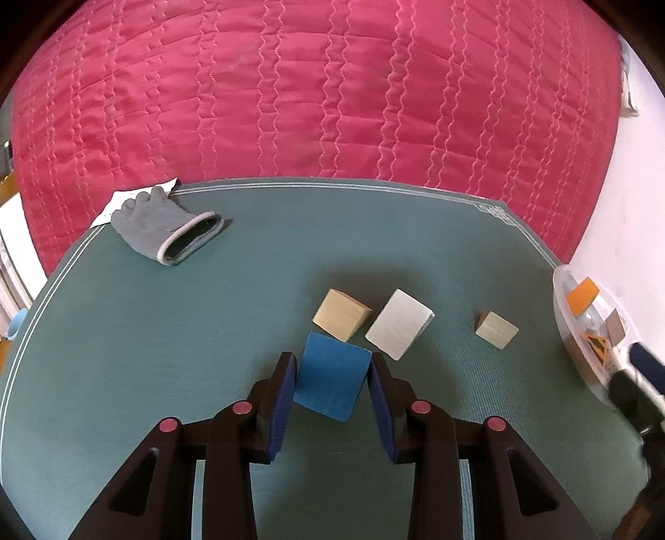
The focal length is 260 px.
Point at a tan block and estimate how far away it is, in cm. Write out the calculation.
Position in the image: (340, 315)
Edges: (322, 303), (359, 327)
Apparent size = √((359 - 322)² + (327 - 303)²) = 44 px
Actual size ≈ 3.2 cm
Depth = focal length · actual size / apparent size = 260 · 3.2 / 44 = 18.9 cm
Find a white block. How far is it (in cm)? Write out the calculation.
Position in the image: (405, 317)
Edges: (381, 312), (416, 337)
Apparent size = √((416 - 381)² + (337 - 312)²) = 43 px
Actual size ≈ 3.0 cm
Depth = focal length · actual size / apparent size = 260 · 3.0 / 43 = 18.1 cm
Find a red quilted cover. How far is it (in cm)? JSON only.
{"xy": [488, 98], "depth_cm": 30.1}
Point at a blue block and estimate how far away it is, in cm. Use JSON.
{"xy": [333, 368], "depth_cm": 11.0}
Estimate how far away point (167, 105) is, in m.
0.261
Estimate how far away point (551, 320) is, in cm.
20.9
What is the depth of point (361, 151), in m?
0.378
